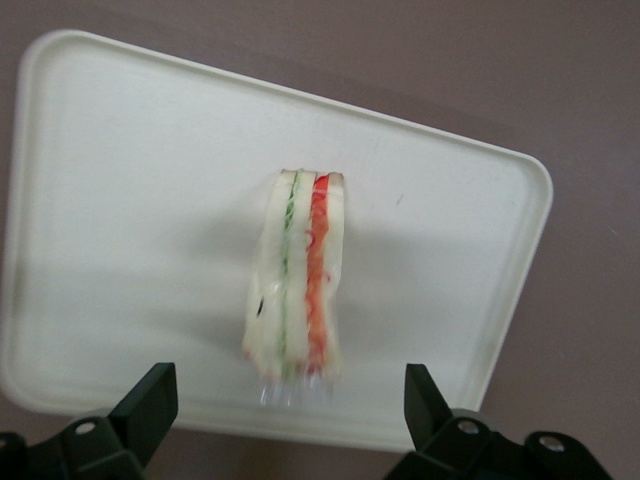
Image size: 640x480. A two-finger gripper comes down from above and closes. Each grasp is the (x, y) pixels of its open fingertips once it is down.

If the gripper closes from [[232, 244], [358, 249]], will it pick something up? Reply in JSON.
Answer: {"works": true}

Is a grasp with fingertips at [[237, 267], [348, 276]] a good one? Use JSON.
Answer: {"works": true}

